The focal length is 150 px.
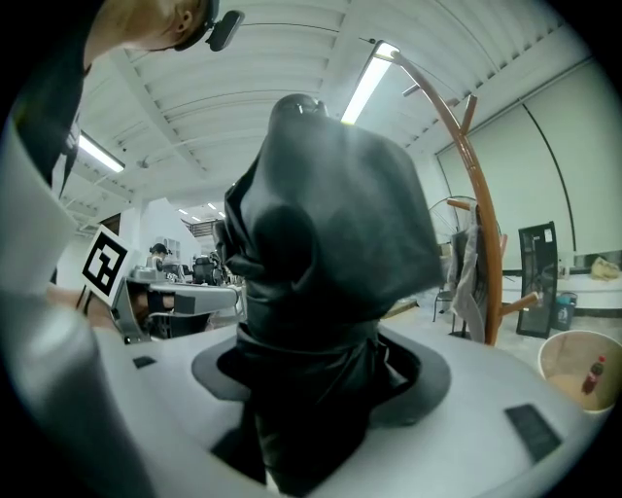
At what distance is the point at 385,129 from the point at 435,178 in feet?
3.84

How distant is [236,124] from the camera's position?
4.655 ft

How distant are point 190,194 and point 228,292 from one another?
3859 mm

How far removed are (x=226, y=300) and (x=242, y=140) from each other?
8.120 ft

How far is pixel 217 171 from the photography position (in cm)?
224.3

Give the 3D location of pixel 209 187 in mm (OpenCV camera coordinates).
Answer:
(-2300, -1298, 2608)

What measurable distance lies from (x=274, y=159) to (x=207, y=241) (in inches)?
180.91

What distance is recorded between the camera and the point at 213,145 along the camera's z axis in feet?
5.40

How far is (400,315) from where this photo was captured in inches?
77.94

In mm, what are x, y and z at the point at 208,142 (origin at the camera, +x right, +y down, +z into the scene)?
(-1559, -1516, 1558)

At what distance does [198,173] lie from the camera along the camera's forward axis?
2115 millimetres

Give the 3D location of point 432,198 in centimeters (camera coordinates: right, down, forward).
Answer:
(203.8, -86.1, 212.4)

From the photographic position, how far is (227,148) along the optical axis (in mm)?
1802

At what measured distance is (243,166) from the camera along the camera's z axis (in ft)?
7.66

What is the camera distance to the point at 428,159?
78.02 inches

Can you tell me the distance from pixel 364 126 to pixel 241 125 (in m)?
1.75

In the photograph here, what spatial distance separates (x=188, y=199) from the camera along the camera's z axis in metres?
2.76

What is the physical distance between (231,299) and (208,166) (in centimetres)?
300.6
